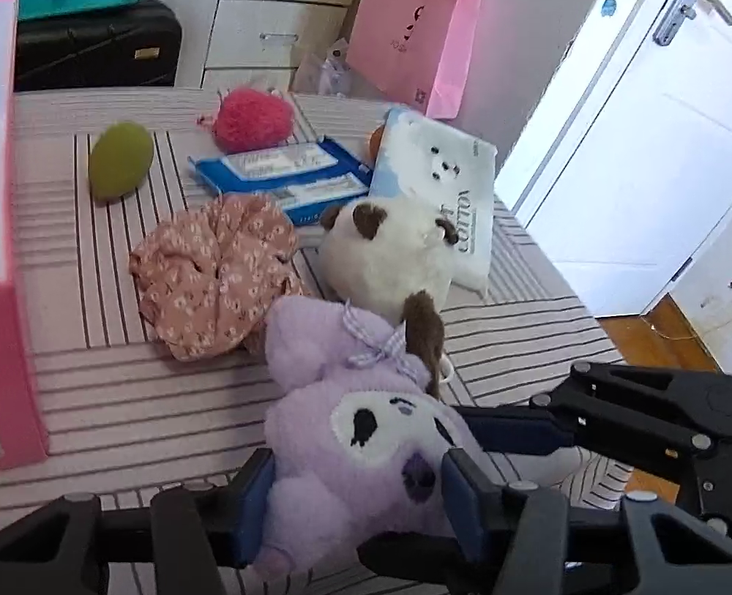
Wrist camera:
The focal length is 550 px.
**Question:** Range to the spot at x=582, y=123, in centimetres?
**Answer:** Estimated at 92.0 centimetres.

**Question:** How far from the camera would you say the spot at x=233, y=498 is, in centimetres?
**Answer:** 10.9 centimetres.

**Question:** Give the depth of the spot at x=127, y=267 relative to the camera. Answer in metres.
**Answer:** It's roughly 0.286 metres from the lens.

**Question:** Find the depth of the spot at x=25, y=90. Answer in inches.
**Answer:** 30.0 inches.

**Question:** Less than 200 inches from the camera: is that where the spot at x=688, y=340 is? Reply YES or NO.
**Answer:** YES

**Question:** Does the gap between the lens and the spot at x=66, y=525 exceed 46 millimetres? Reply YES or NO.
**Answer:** YES

